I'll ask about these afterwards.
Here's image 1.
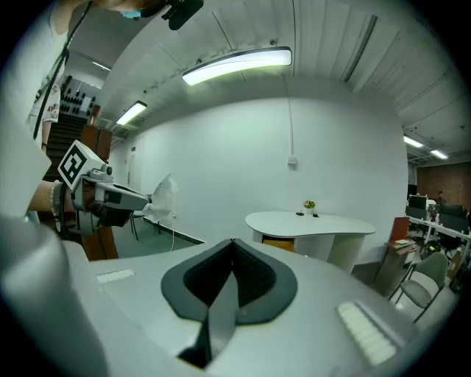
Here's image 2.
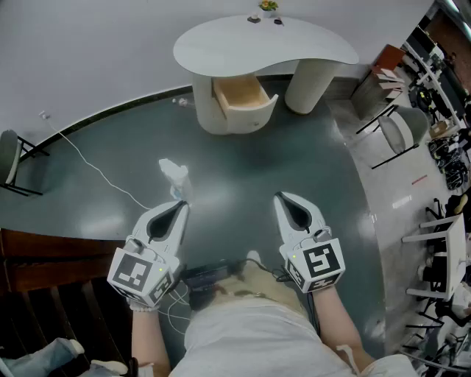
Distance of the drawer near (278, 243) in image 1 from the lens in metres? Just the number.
0.77
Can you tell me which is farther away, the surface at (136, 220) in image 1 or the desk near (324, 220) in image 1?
surface at (136, 220) in image 1
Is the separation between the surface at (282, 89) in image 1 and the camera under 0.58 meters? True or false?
False
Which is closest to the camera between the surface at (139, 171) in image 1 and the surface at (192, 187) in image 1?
surface at (192, 187) in image 1
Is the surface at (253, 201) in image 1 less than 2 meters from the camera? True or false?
True
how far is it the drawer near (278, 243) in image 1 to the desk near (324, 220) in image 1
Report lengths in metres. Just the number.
0.49
